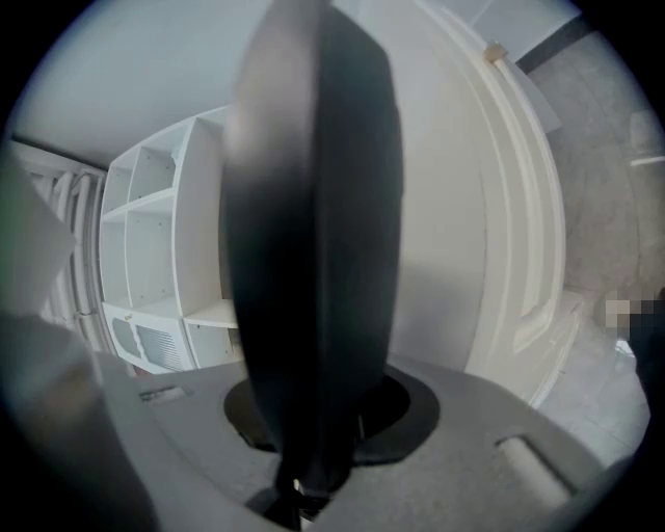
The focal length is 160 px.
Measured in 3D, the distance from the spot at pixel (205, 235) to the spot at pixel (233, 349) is 559 mm.
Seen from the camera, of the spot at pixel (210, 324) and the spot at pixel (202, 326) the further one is the spot at pixel (202, 326).
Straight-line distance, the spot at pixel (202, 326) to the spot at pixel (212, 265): 253 mm.
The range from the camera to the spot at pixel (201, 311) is 453 mm.
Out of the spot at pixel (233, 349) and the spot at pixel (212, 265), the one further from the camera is the spot at pixel (233, 349).
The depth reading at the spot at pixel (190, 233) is 427 mm.
